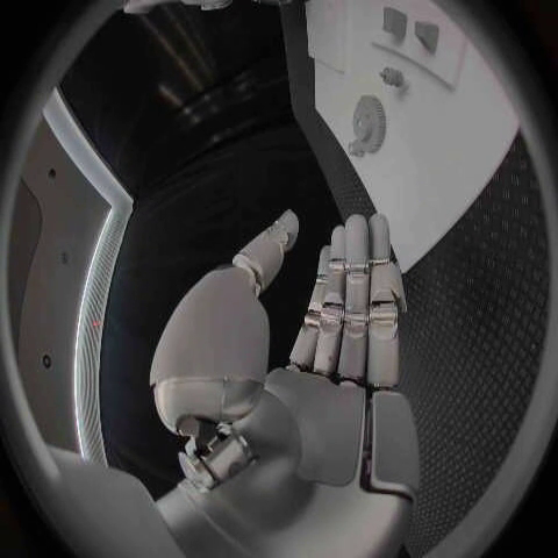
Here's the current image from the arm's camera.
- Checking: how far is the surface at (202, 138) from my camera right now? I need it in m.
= 1.27
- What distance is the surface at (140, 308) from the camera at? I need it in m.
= 1.05
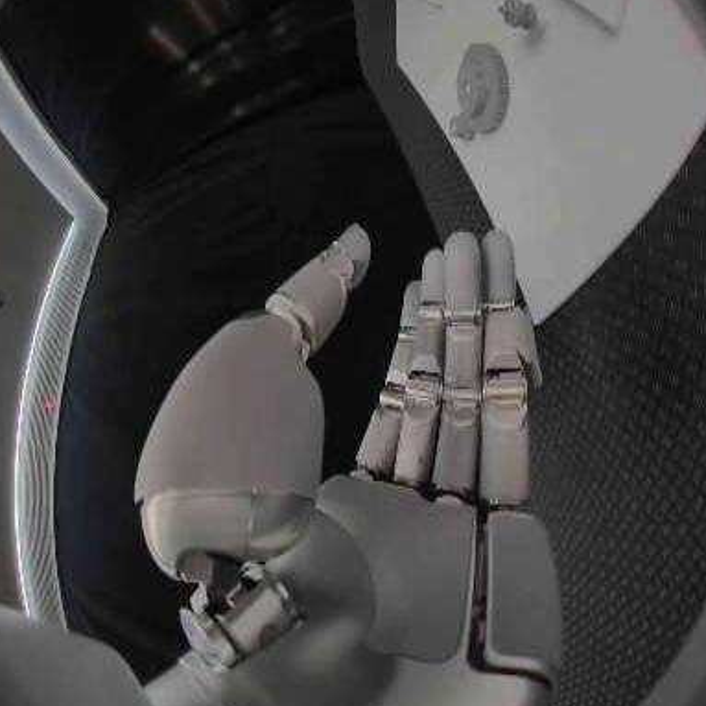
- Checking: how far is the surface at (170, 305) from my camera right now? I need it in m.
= 1.20
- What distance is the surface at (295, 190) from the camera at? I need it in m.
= 1.32
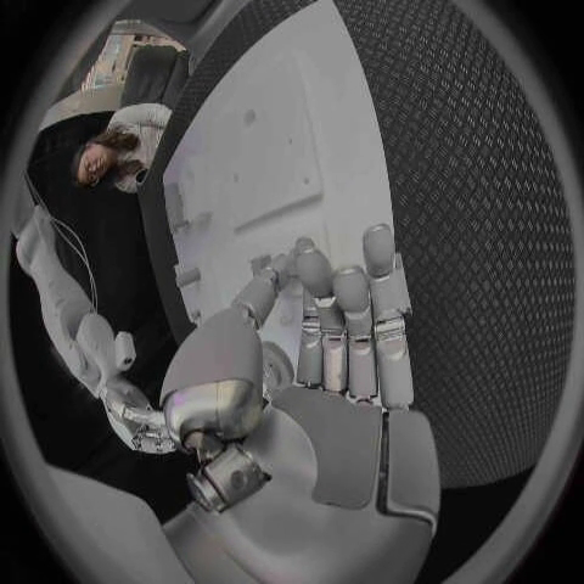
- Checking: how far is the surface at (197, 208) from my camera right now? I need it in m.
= 0.19
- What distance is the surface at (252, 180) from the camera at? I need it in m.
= 0.14
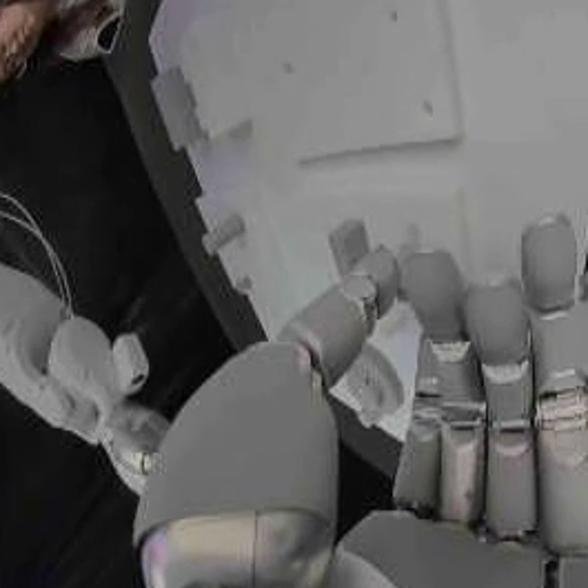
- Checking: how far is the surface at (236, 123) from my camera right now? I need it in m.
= 0.21
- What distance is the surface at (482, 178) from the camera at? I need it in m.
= 0.10
